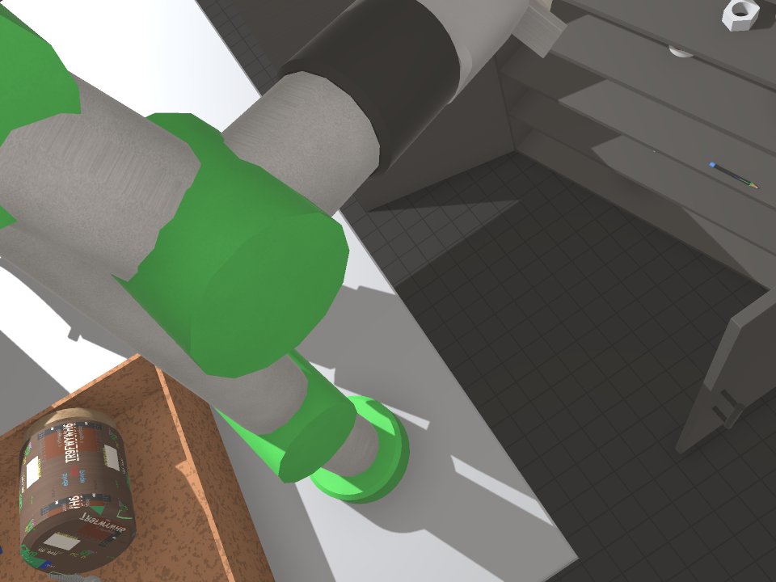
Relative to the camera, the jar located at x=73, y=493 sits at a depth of 580 millimetres.
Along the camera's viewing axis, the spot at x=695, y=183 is 1354 millimetres out.
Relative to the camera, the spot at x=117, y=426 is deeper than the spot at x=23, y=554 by 135 millimetres.
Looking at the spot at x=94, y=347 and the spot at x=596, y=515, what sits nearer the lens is the spot at x=94, y=347.
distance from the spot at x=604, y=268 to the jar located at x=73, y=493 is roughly 1177 millimetres
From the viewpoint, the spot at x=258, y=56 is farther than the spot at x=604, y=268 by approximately 519 millimetres.
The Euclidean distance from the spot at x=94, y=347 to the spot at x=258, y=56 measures 1449 millimetres.
